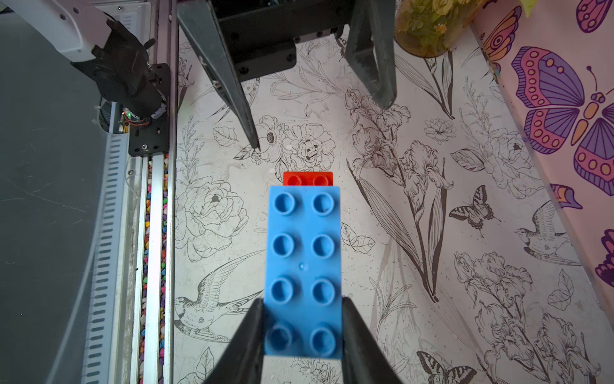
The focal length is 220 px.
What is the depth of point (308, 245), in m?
0.088
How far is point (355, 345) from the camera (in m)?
0.070
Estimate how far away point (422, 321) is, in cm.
35.2
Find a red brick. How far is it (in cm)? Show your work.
Location: (307, 179)
Endpoints: (282, 178), (333, 178)
Size in the image = 333 - 282 = 51 px
Physical size ≈ 3.0 cm
Distance from the camera = focal length × physical size / size in the image = 220 × 3.0 / 51 = 12.9 cm
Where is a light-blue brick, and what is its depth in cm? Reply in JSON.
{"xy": [304, 265], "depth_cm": 8.7}
